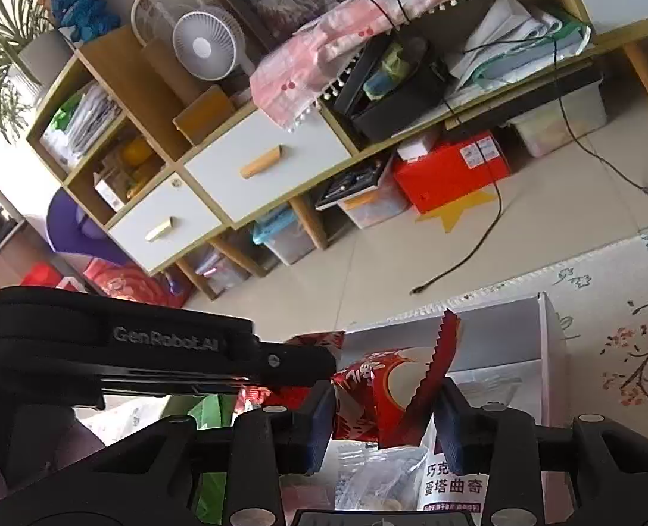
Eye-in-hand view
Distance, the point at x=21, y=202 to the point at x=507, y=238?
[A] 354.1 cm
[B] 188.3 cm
[B]
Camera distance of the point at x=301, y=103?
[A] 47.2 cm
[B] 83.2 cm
[B]
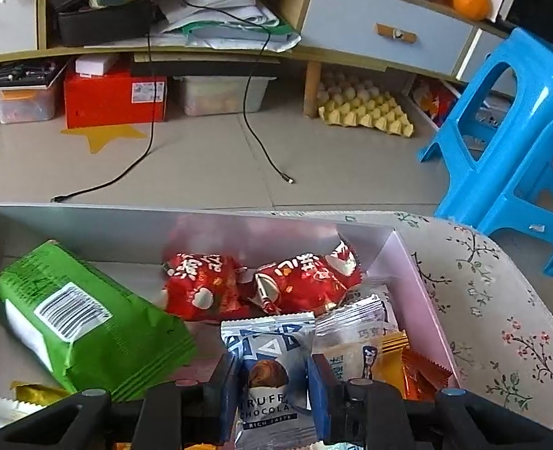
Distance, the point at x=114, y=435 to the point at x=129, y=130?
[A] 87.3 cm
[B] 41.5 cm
[A]
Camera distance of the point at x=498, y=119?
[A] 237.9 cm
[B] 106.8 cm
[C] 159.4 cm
[B]
